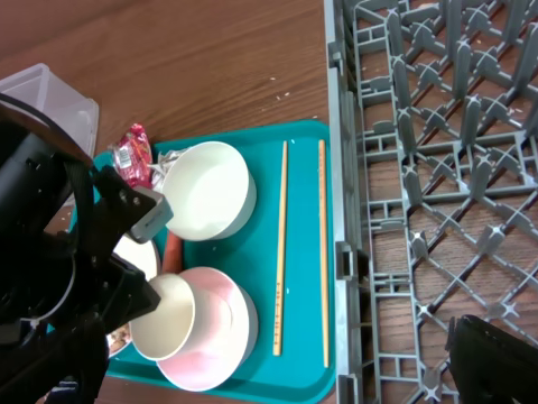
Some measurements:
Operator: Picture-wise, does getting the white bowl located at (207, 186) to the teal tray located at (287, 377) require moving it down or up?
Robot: down
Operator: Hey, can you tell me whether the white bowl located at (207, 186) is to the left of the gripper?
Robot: Yes
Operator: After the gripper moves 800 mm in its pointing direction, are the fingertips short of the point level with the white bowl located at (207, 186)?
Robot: No
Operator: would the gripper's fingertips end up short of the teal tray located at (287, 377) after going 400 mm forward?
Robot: No
